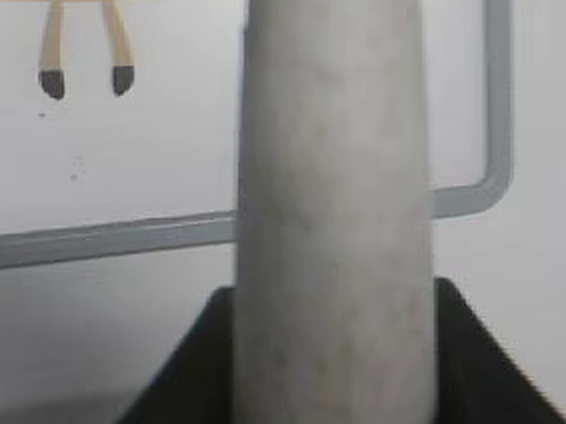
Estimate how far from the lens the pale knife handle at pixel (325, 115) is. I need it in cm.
8.7 cm

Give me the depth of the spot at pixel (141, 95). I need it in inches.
9.3 in

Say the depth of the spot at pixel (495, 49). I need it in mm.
250 mm

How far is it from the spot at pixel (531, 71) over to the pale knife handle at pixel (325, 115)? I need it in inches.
7.3 in

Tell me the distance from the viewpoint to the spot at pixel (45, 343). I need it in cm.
24.8 cm

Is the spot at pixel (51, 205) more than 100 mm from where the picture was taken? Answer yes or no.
yes

